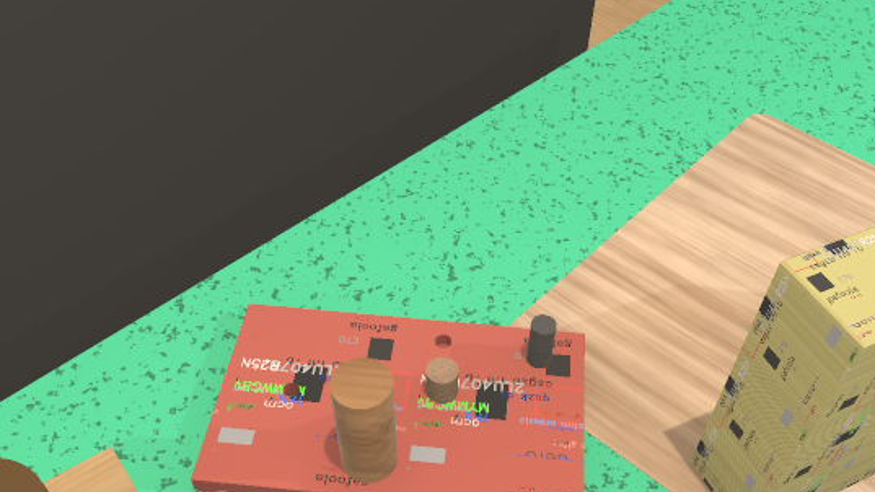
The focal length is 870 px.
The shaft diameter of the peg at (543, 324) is 0.013m.
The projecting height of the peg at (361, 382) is 0.062m.
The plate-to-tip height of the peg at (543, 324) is 0.028m.
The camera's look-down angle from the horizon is 45°.
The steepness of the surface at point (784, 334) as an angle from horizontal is 90°.
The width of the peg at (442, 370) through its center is 0.016m.
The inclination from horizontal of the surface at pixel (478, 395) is 0°.
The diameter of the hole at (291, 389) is 0.009m.
